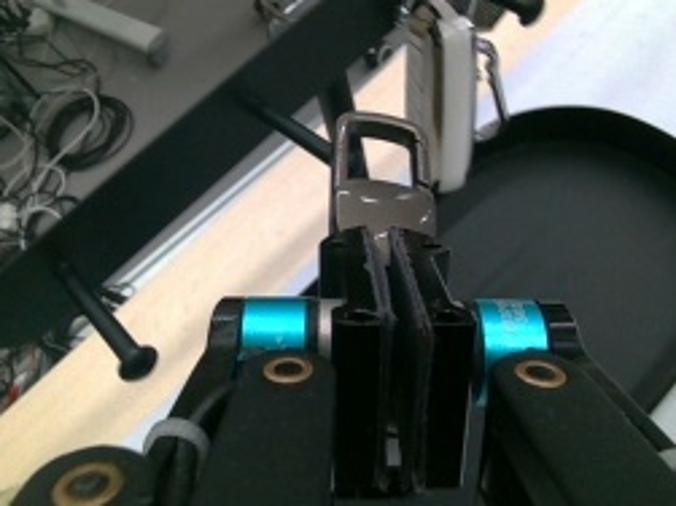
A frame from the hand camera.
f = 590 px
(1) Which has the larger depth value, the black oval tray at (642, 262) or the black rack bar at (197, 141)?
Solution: The black oval tray.
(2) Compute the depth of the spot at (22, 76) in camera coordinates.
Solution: 150.1 cm.
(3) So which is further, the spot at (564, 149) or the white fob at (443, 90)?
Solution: The spot at (564, 149).
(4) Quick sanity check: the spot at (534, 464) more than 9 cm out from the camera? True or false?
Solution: False.
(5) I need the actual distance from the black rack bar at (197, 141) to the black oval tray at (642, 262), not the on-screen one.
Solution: 24.5 cm.
